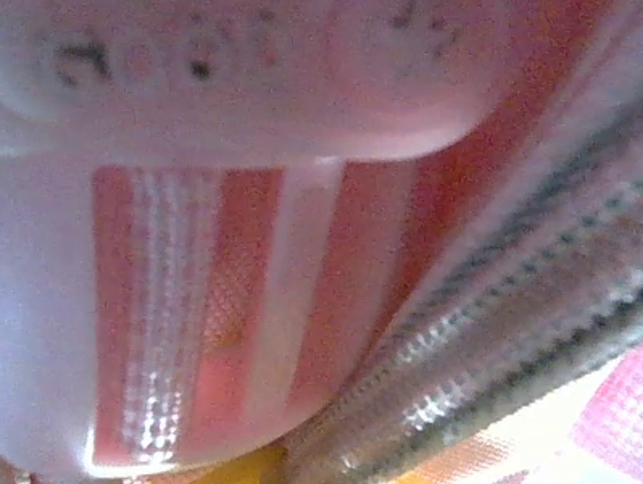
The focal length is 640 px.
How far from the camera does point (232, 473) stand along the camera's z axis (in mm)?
80

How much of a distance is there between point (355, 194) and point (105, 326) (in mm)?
30

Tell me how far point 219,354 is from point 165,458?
0.017 meters

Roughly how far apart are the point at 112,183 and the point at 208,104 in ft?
0.040

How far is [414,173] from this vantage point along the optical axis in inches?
2.69

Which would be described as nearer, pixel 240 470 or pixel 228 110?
pixel 228 110

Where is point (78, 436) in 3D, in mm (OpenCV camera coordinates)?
(-29, 23, 74)

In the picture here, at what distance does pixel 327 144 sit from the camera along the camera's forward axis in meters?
0.063

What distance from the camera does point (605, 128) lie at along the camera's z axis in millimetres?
60

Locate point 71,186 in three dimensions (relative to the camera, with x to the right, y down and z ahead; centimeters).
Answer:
(-2.4, -0.5, 6.1)

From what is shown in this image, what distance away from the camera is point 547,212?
2.51 inches

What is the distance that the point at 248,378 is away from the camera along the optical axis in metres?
0.076

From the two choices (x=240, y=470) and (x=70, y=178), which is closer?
(x=70, y=178)

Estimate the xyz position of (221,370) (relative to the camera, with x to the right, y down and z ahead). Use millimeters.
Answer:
(-12, 15, 74)

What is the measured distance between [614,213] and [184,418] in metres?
0.052

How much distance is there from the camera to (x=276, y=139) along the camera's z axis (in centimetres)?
6.2

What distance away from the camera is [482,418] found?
70 mm

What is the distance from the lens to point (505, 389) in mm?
68

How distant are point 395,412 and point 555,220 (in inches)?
1.09

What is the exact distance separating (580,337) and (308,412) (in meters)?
0.034
